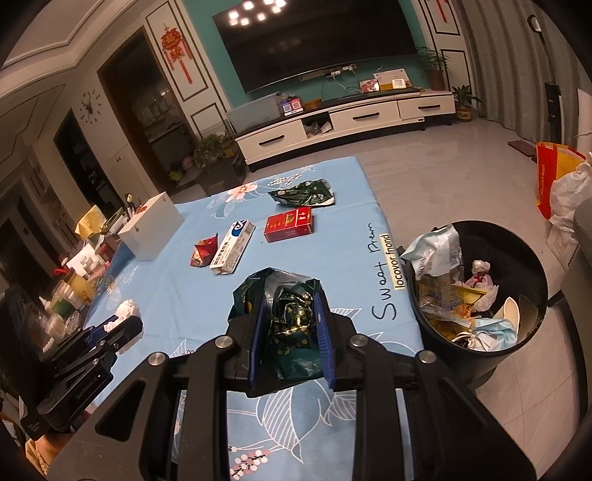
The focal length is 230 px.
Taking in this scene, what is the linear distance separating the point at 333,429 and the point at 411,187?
1.214 metres

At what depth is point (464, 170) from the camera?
41.14 inches

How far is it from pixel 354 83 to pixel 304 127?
676mm

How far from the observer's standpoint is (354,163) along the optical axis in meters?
0.559

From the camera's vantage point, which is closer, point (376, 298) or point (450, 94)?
point (376, 298)

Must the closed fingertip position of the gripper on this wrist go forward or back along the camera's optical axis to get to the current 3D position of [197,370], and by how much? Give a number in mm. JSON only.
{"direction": "back", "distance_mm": 67}

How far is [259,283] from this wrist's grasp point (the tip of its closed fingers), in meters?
0.024

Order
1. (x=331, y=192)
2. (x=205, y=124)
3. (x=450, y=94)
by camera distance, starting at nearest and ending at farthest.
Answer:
(x=331, y=192) < (x=450, y=94) < (x=205, y=124)

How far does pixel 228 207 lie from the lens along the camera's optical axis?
2.046ft

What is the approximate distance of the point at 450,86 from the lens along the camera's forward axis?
4.756 ft

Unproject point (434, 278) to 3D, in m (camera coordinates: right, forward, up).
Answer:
(0.175, 0.240, -0.047)

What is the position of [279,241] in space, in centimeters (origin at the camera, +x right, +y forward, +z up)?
(-2.5, 42.6, -0.1)

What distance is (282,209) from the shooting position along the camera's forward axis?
1.668ft

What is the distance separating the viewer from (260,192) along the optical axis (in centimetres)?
62.0

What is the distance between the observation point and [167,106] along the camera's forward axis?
330.0 cm

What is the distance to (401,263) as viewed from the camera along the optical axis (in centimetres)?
30.0

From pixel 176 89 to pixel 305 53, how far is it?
4.364 ft

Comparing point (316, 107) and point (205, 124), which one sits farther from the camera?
point (205, 124)

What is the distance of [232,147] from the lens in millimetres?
1939

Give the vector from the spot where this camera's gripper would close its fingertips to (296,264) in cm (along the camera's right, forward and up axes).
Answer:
(0.5, 23.5, -0.2)

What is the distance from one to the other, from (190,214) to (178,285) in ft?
1.119

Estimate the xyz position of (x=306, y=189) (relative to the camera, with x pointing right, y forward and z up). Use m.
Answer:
(0.030, 0.475, 0.107)

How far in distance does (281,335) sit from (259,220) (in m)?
0.413

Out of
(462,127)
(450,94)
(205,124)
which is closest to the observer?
(450,94)

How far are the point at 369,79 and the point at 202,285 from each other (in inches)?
85.03

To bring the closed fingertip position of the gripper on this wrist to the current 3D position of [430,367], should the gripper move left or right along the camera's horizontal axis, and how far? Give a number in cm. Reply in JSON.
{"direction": "right", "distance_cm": 4.7}

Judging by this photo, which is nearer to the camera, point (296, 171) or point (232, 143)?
point (296, 171)
